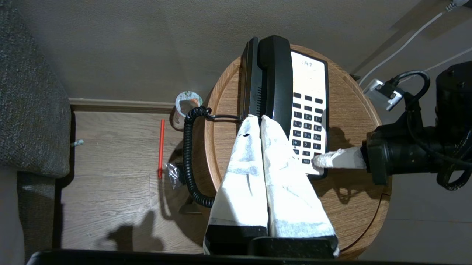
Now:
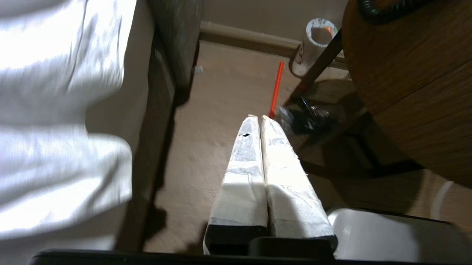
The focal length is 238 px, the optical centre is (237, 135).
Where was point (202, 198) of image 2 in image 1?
out of view
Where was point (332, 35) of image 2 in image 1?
[198, 105]
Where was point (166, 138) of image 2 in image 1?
[55, 221]
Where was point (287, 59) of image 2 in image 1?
[168, 115]
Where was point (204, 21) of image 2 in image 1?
[75, 99]
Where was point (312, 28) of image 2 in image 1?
[181, 102]
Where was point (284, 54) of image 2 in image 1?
[163, 112]
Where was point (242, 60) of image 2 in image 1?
[123, 124]
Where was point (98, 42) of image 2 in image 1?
out of view
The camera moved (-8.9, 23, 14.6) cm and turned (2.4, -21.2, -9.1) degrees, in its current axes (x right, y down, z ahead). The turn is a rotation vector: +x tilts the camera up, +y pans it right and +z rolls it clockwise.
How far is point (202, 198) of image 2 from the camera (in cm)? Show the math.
Same point in image 1: out of view, so can't triangulate
Depth by eye ≈ 71.4 cm
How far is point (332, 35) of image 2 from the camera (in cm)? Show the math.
Same point in image 1: (198, 105)
Lens distortion: small
Corrected for the turn = (198, 105) rotated by (-2.4, 21.2, 9.1) degrees = (291, 116)
Disparity in y = 116 - 35 = 81 px
Pixels from centre = 116 - 135 = -19 px
Depth = (focal length × move down - pixels from centre × move ahead) / disparity = (238 × 23 - (-19) × 14.6) / 81 = (5474 - (-277.4)) / 81 = 5751.4 / 81 = 71.0 cm
